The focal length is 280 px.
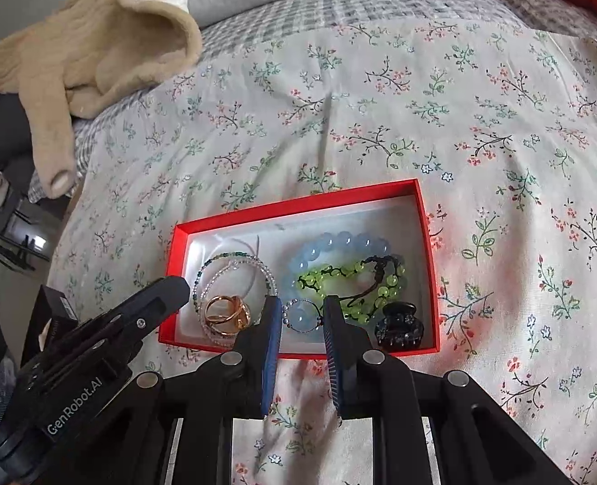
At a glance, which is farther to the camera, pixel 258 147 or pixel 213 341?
pixel 258 147

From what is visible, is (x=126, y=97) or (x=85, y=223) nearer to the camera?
(x=85, y=223)

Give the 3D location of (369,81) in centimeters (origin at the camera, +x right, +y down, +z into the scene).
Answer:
(8.4, -19.2, 28.6)

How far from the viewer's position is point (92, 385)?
89 mm

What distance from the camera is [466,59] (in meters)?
0.231

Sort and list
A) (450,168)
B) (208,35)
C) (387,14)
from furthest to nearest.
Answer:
(208,35) > (387,14) > (450,168)

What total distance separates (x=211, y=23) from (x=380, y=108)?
0.567 m

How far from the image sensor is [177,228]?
0.208 metres

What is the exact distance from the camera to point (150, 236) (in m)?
0.294

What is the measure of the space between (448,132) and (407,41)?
0.491 ft

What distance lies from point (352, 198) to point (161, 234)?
22.6 cm

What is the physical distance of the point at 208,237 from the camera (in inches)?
8.29

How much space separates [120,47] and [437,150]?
86.0 centimetres

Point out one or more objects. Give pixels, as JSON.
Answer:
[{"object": "thin silver ring", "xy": [287, 313]}, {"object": "pale blue bracelet", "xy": [338, 245]}, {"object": "green bead bracelet", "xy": [347, 272]}, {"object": "beige blanket", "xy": [99, 36]}]

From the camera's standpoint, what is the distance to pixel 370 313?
13.5 cm

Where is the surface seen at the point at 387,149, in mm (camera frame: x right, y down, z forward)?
(77, -80, 223)

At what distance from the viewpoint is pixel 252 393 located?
71 mm

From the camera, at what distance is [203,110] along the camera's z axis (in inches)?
14.70
